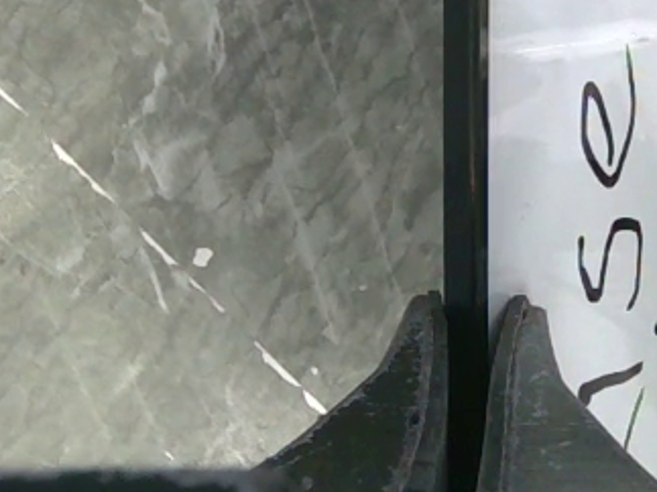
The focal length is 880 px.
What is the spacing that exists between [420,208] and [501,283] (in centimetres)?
21.0

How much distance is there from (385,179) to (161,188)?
0.266 ft

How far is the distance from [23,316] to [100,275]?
2.7cm

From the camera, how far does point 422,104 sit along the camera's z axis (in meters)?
0.34

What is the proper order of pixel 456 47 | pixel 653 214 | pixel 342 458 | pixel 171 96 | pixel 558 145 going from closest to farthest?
pixel 342 458 < pixel 456 47 < pixel 558 145 < pixel 653 214 < pixel 171 96

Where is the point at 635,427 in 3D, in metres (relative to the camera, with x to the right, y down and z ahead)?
(0.074, 0.044, 0.203)

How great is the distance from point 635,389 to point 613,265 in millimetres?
37

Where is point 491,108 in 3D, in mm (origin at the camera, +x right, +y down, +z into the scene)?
(26, -22, 136)

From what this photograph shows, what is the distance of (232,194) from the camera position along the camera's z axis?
33.2 centimetres

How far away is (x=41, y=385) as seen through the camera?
0.33 metres

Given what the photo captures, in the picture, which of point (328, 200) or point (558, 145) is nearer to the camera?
point (558, 145)

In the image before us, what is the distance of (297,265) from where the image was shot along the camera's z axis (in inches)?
13.43

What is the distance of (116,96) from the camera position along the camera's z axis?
318 millimetres

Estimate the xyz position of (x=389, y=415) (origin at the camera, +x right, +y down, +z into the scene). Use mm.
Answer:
(7, 18, 95)

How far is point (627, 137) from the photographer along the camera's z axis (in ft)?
0.60

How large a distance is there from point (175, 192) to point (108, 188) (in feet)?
0.07

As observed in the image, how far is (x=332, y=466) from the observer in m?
0.08

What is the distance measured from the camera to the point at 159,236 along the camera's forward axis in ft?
1.08

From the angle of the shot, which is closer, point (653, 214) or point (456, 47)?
point (456, 47)

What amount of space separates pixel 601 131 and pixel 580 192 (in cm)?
1.5

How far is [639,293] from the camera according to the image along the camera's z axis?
0.645ft

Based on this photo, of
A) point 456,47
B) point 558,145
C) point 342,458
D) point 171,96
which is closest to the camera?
point 342,458

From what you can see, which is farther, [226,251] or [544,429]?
[226,251]
